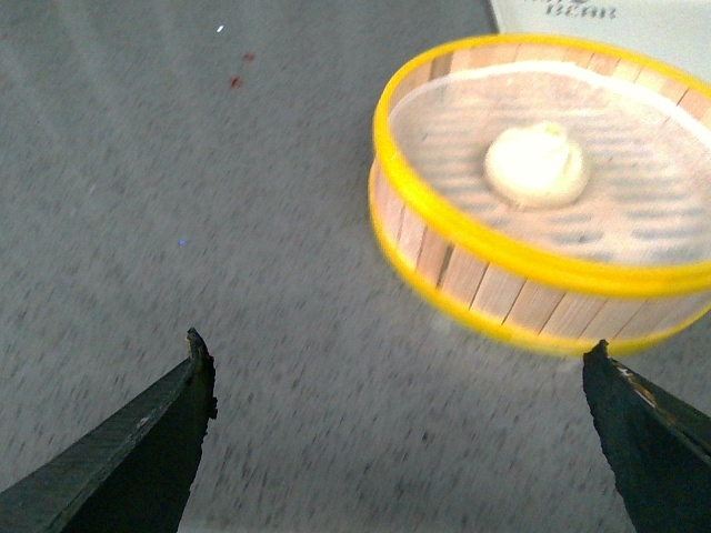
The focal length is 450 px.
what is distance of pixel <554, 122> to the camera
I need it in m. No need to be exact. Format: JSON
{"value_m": 0.31}
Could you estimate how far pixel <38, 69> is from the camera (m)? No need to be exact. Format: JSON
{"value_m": 0.39}
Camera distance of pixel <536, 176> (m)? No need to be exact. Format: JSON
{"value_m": 0.24}
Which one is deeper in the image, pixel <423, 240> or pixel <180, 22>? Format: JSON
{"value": "pixel <180, 22>"}
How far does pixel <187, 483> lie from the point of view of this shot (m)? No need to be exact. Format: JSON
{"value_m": 0.09}
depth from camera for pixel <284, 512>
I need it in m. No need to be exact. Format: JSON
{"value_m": 0.18}
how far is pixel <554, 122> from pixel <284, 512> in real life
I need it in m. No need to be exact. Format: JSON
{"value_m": 0.30}
